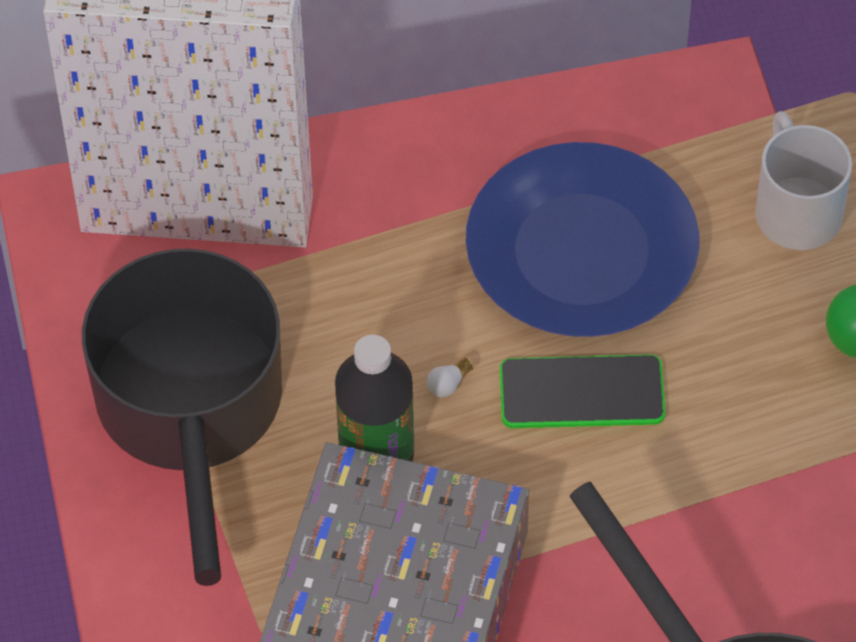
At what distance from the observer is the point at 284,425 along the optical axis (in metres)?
2.961

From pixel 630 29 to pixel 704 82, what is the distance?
0.349 metres

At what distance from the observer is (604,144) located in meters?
3.091

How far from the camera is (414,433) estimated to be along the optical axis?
295.6cm

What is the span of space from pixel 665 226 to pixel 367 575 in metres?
0.472

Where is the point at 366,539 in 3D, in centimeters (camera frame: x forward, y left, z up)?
(281.4, 5.1, -18.1)

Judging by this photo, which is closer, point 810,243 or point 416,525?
point 416,525

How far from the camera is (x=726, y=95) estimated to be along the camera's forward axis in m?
3.147

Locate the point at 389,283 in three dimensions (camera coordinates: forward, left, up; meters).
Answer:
(3.039, 0.035, 0.033)

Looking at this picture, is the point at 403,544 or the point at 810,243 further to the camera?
the point at 810,243

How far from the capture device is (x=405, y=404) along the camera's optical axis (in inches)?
111.87

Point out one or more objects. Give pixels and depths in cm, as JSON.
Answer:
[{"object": "pot", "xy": [185, 371], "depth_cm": 298.7}, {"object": "phone", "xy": [581, 391], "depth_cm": 296.8}]

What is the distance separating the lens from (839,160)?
9.958 feet

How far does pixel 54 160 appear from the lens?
3.464 metres

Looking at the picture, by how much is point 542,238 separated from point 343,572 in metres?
0.421

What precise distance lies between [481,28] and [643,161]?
0.409 m

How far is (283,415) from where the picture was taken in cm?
296.7
